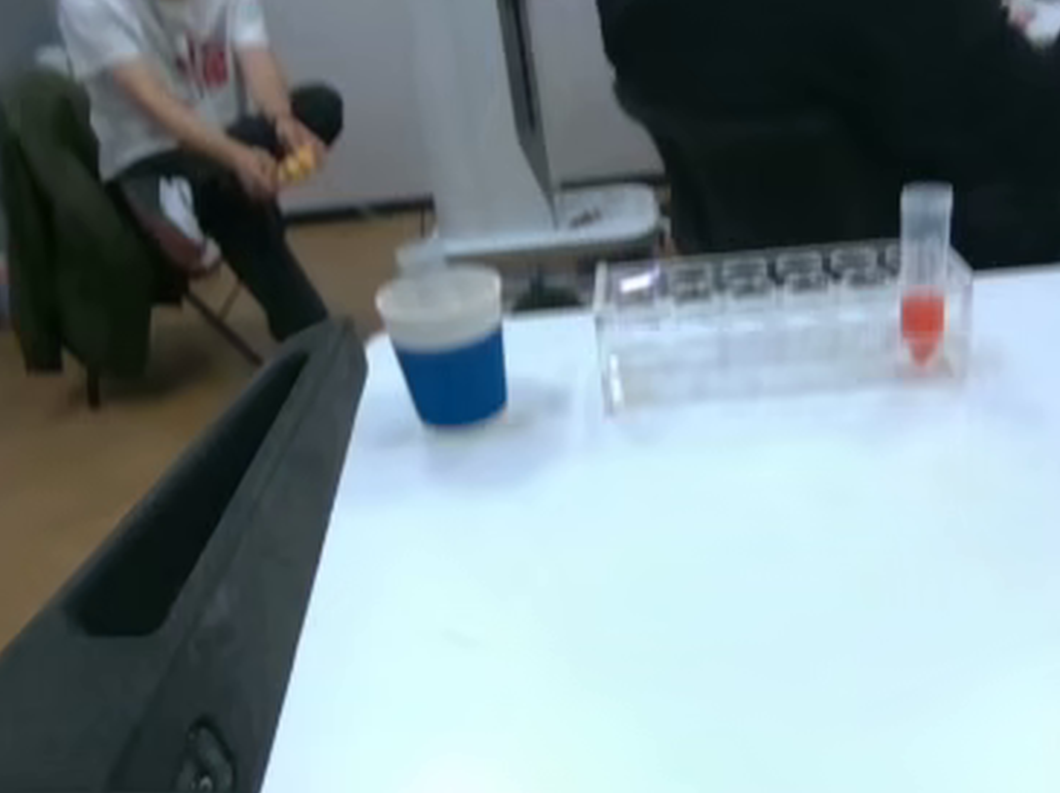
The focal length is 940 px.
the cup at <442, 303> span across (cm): 6.5
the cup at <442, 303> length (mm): 107
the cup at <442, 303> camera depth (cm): 60.4
